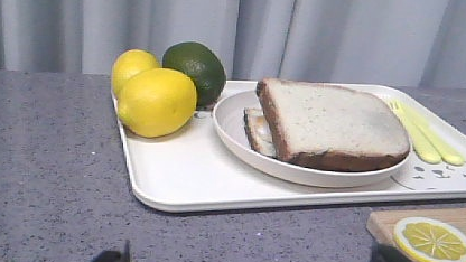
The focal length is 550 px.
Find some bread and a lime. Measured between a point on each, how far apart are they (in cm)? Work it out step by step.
Bread: at (331, 128), depth ≈ 48.6 cm
Lime: at (192, 58), depth ≈ 56.3 cm
Offset across the image ≈ 15.1 cm
Depth offset = 56.3 - 48.6 = 7.7 cm
Total distance = sqrt(offset across the image^2 + depth offset^2) = sqrt(15.1^2 + 7.7^2) = 16.9 cm
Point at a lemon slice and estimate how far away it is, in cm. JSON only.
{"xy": [430, 241], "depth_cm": 40.4}
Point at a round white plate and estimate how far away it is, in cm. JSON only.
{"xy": [229, 109], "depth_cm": 57.0}
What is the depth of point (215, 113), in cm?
52.7
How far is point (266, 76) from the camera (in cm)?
70.8
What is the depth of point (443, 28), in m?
0.770
